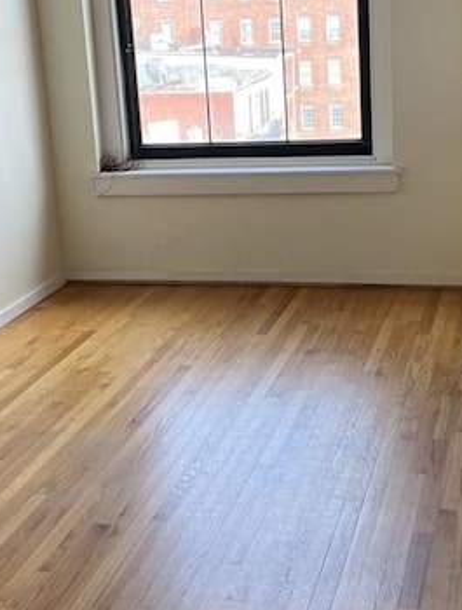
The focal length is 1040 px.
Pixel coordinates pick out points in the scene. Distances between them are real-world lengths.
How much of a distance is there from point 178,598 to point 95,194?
3.23 meters

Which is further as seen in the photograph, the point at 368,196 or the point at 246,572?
the point at 368,196

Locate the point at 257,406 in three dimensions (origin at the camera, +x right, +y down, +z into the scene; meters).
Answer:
(0.09, 0.36, 3.77)

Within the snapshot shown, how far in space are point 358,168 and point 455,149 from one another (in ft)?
1.58

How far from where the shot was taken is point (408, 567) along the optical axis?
2.64 m

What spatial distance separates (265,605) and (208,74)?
132 inches

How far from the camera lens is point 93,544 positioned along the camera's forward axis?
2.85 meters

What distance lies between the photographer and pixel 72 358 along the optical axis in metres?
4.42

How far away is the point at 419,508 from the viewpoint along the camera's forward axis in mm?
2942

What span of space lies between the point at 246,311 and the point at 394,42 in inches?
57.3

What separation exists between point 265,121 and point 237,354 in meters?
1.49

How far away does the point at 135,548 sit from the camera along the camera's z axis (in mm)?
2822

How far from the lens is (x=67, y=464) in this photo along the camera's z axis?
3.37 m

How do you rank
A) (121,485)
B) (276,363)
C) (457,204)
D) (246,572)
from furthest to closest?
(457,204)
(276,363)
(121,485)
(246,572)

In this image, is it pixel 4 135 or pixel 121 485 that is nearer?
pixel 121 485

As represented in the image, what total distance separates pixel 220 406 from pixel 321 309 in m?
1.25

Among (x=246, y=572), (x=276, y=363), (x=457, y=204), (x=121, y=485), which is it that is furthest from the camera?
(x=457, y=204)

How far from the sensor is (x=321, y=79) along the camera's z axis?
514cm

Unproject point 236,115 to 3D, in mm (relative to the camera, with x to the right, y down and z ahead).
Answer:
(27, -981, 5313)

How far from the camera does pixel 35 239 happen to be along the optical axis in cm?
528

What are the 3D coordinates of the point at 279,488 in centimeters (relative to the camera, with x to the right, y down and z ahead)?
(14, 54, 313)

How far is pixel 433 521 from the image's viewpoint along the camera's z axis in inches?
112

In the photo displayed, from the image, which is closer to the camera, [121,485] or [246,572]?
[246,572]
